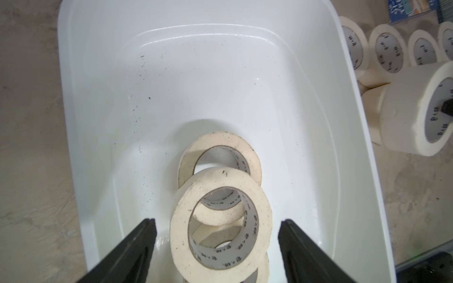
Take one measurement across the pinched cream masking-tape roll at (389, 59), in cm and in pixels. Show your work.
Real size ≈ 12.1 cm
Edge pixels: (381, 85), (391, 26)
Size in the image = √((391 - 381)² + (85 - 26)²) = 60 px
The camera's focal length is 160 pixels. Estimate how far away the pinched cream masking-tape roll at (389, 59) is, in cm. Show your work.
Distance from the camera = focal length × real size / size in the image = 160 × 12.1 / 60 = 32.3 cm
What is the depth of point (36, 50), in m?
0.20
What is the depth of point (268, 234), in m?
0.18
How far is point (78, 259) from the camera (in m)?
0.19
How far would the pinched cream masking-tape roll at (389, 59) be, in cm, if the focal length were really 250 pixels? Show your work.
Distance from the camera = focal length × real size / size in the image = 250 × 12.1 / 60 = 50.4 cm
